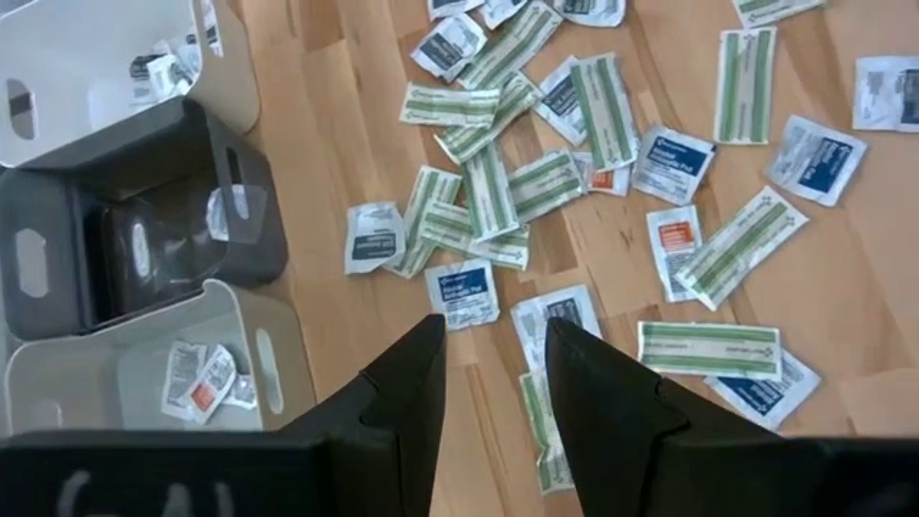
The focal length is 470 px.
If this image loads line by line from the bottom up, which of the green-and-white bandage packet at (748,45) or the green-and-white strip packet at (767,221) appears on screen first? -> the green-and-white strip packet
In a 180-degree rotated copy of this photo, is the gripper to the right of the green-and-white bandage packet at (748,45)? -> yes
